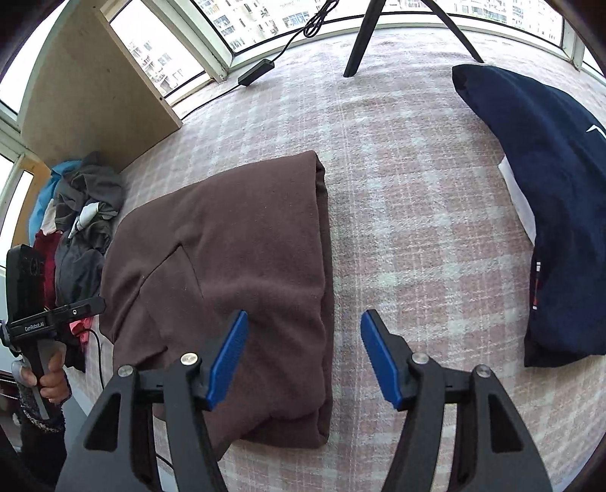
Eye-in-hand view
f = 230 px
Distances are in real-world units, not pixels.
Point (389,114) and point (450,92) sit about 90 mm from each other.
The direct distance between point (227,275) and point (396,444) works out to 169 mm.
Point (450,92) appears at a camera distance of 174 mm.
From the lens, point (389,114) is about 192 mm away.
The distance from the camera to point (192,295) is 149 mm.
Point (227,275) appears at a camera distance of 144 mm.
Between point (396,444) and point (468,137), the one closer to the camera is point (396,444).
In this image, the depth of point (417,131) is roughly 176 mm.
